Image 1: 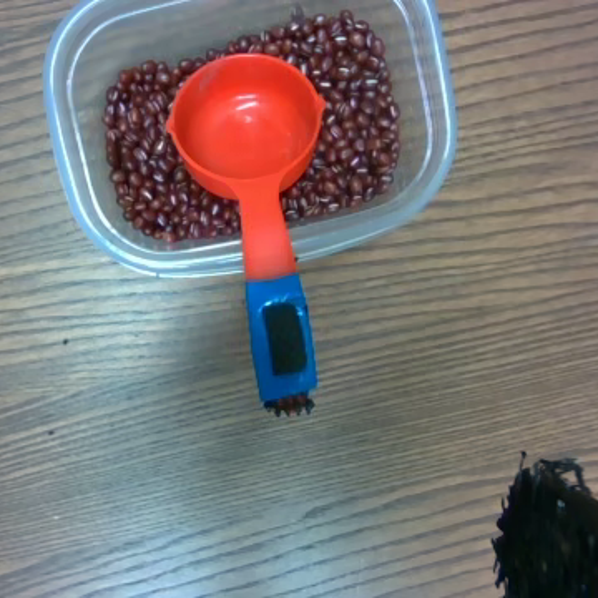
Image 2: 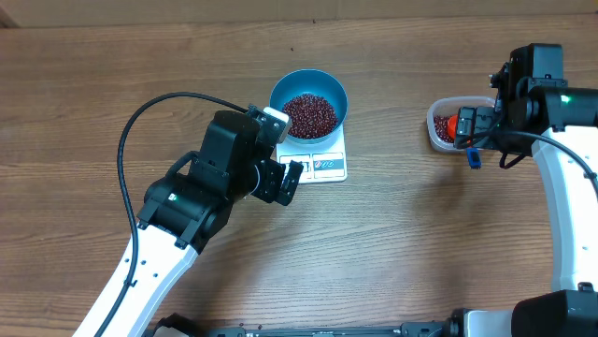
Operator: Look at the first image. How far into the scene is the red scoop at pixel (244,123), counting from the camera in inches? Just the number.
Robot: 9.8
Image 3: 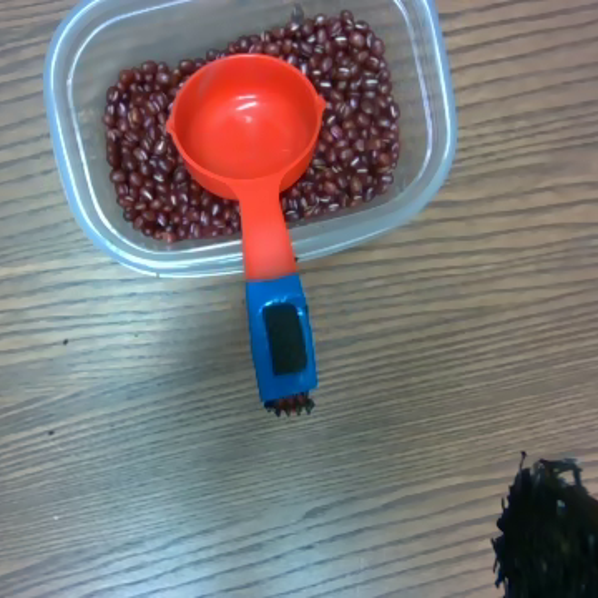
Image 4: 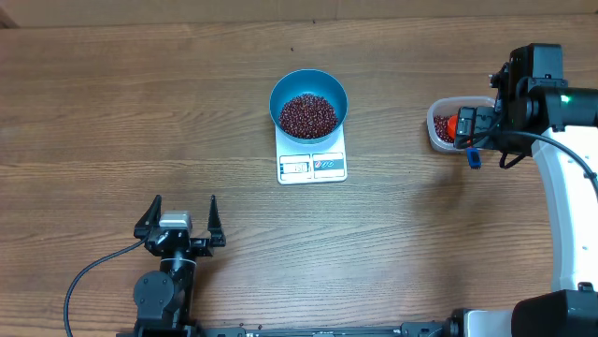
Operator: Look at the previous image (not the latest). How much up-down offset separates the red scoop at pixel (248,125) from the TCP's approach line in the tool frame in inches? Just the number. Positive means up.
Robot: 1.5
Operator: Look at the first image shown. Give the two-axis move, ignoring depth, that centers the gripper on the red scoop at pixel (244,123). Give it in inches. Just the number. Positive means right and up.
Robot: (-0.1, 1.6)
